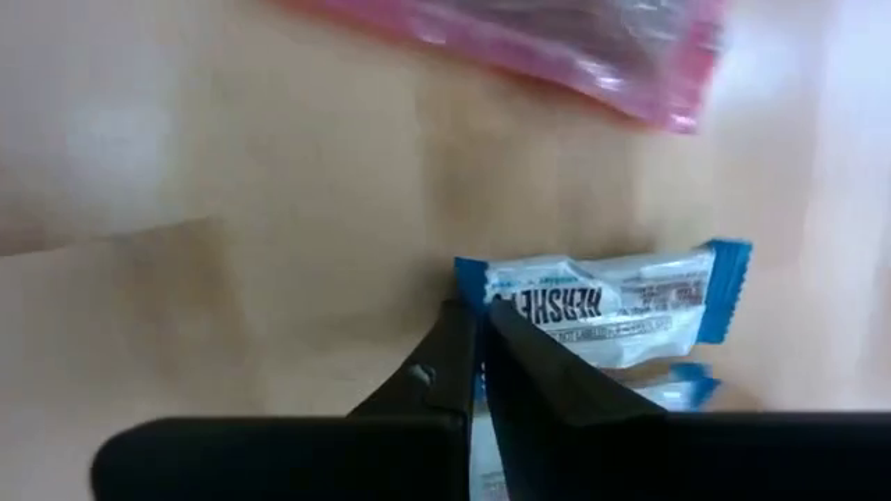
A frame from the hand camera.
<question>Does the left side of the frame lie nearer to the blue-and-white packet at (599,306) than the right side does?</question>
<answer>No.</answer>
<question>If you pan a magnifier downward starting at the photo's top edge, which of the pink packet at (558,41) or the blue-and-white packet at (599,306) does it pass over first?</question>
<answer>The pink packet.</answer>
